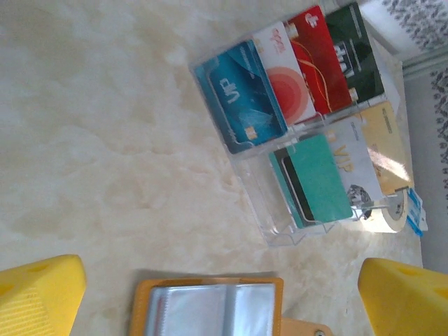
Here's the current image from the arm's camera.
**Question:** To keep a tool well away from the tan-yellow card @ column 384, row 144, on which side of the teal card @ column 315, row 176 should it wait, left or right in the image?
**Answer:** Left.

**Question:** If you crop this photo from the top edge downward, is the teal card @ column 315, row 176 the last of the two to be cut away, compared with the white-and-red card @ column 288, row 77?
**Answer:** Yes.

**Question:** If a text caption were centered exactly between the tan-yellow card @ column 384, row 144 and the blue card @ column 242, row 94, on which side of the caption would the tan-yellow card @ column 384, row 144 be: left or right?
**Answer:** Right.

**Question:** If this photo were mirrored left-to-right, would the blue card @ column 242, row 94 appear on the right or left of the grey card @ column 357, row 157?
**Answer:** Right.

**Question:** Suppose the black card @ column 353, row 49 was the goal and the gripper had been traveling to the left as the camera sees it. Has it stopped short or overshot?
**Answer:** Overshot.

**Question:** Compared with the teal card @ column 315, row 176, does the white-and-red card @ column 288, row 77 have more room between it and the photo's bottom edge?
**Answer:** Yes.

